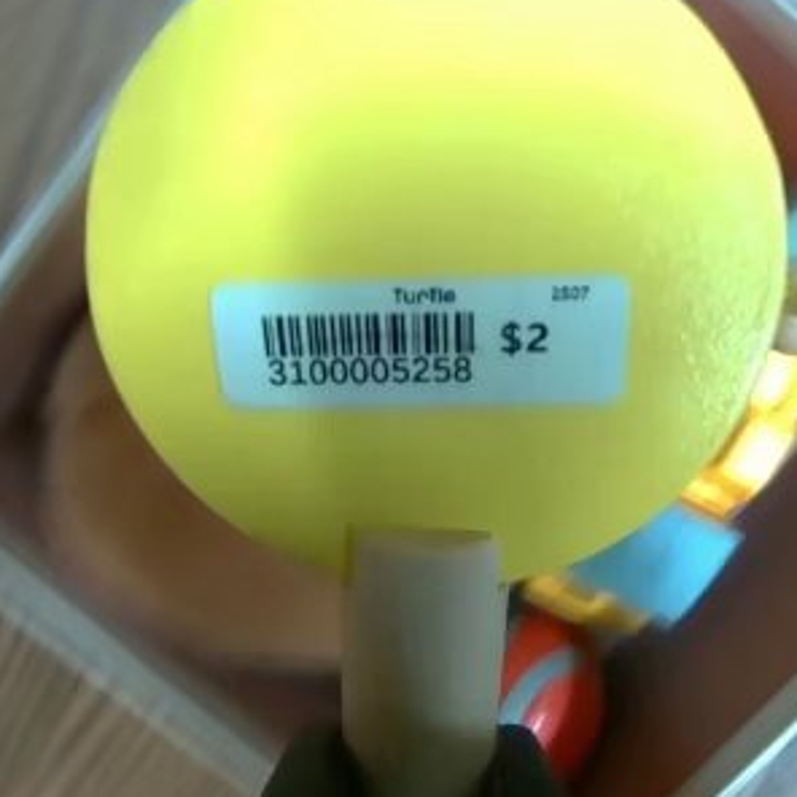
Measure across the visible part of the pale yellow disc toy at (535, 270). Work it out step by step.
Real size ≈ 5.8 cm
Opposite edges: (90, 270), (784, 270)
Size in the image = 784 − 90 = 694 px
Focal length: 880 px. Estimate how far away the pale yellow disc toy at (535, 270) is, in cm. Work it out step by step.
Distance from the camera = focal length × real size ÷ size in the image = 880 × 5.8 ÷ 694 = 7.4 cm
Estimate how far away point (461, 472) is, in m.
0.076
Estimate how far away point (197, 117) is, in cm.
7.0
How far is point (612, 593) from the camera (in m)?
0.204
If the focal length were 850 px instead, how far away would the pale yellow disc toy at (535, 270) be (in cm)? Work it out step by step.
Distance from the camera = focal length × real size ÷ size in the image = 850 × 5.8 ÷ 694 = 7.1 cm
